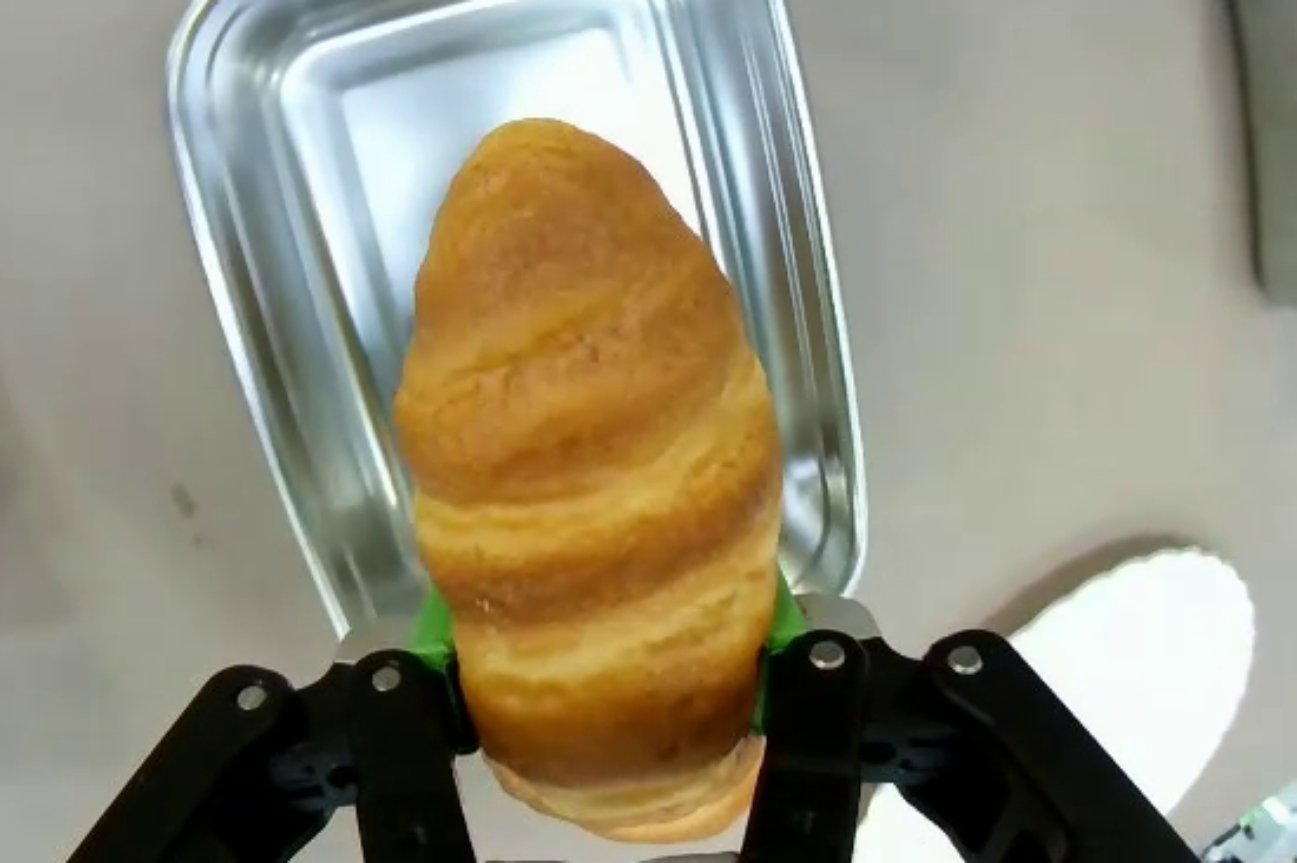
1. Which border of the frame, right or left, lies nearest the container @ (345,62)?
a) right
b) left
b
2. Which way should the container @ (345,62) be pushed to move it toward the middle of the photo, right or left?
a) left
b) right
b
